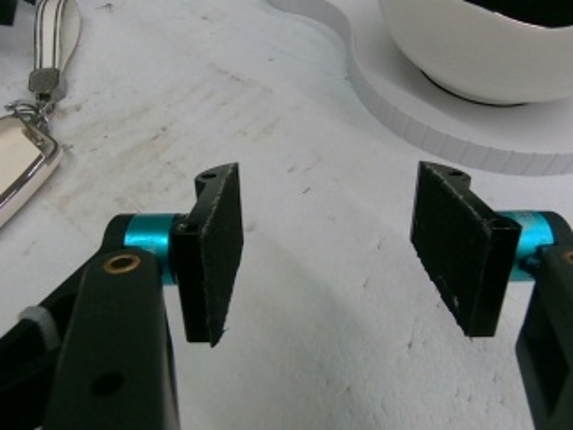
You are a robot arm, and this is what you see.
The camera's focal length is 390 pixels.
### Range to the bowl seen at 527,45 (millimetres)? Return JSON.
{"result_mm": 141}

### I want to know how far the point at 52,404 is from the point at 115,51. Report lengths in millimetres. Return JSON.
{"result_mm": 255}

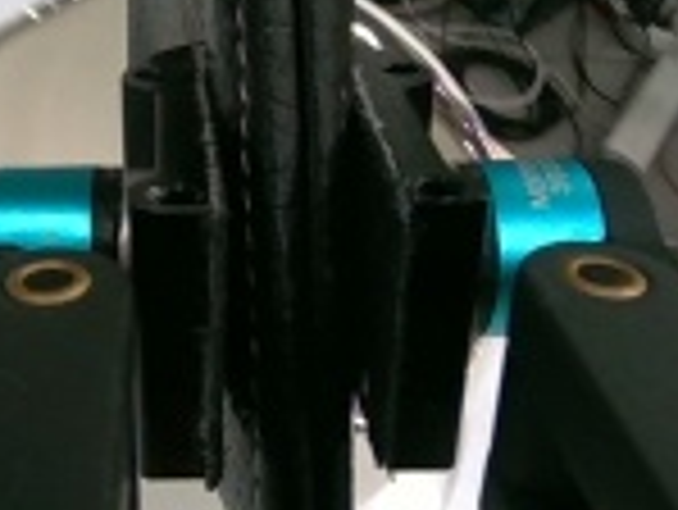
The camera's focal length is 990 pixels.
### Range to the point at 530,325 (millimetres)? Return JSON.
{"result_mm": 80}

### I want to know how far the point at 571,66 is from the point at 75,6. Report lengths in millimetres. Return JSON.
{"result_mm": 1654}

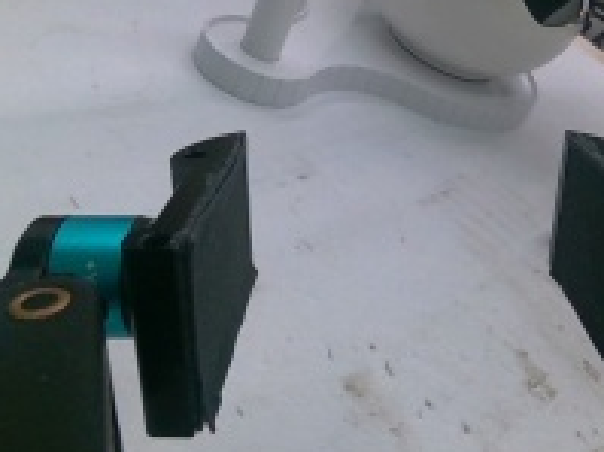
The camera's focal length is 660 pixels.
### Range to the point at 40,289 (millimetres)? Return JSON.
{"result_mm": 73}

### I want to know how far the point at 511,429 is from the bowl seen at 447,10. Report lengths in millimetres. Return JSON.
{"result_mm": 218}

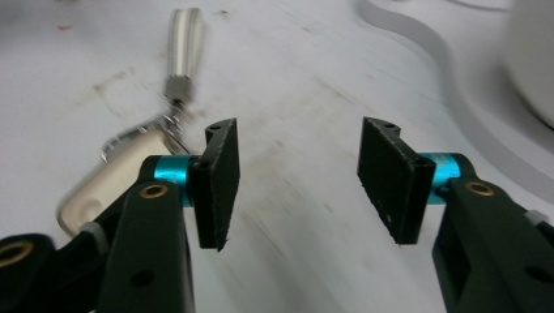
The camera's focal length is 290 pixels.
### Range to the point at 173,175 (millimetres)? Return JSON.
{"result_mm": 83}

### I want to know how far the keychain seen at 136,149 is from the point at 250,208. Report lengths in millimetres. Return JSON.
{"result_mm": 78}

